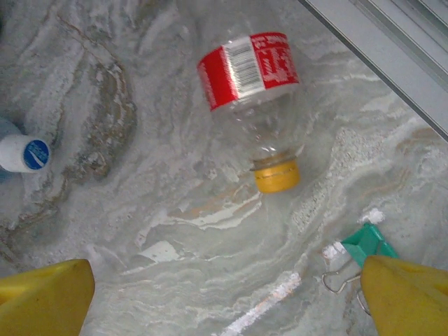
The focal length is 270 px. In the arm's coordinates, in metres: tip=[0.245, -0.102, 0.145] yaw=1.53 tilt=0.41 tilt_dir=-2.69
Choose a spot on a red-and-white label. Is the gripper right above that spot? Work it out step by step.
Red-and-white label: pixel (253, 64)
Spot straight below the gripper: (260, 197)
Error right in the image ≈ 0.002 m
Error up in the image ≈ 0.089 m
Image right, in the arm's axes = (cos(yaw), sin(yaw)) = (cos(1.53), sin(1.53)) = (0.041, 0.999)
Image up, in the arm's axes = (-sin(yaw), cos(yaw)) = (-0.999, 0.041)
Move = error right · image right + error up · image up = 0.002 · (0.041, 0.999) + 0.089 · (-0.999, 0.041) = (-0.089, 0.006) m
Goal = tip + move = (0.245, -0.102) + (-0.089, 0.006) = (0.156, -0.096) m
Distance to move = √((-0.089)² + 0.006²) = 0.089 m
Lined up (within 0.02 m)? 0.089 ≥ 0.02, so no
